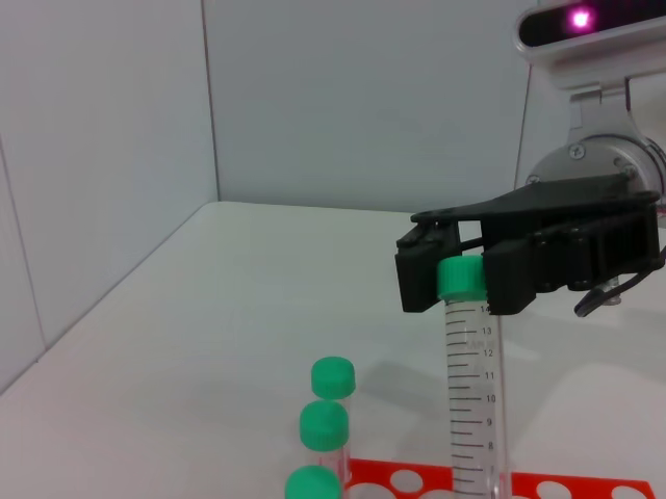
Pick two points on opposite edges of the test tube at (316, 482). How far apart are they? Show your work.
Physical size ≈ 1.9 cm
Opposite edges: (286, 482), (339, 482)
Apparent size = 339 - 286 = 53 px
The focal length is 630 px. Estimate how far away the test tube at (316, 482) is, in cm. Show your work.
Depth = focal length · physical size / apparent size = 630 · 1.9 / 53 = 22.6 cm
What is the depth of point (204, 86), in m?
0.766
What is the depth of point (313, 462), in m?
0.261
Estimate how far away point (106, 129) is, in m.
0.561
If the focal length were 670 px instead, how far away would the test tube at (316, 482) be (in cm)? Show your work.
Depth = focal length · physical size / apparent size = 670 · 1.9 / 53 = 24.0 cm
